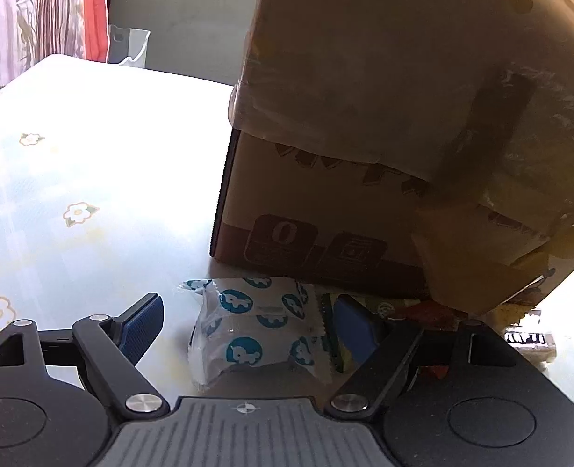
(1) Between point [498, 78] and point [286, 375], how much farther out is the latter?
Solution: 6 centimetres.
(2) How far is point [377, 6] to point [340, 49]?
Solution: 2 centimetres.
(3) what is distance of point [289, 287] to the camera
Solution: 20 centimetres.
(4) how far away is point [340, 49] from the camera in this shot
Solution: 12 centimetres.
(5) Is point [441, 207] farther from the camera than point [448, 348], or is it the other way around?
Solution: Point [441, 207].
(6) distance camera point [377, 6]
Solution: 11 centimetres.
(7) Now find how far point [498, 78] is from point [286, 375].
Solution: 18 centimetres.
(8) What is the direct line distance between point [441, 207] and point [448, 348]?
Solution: 9 centimetres.
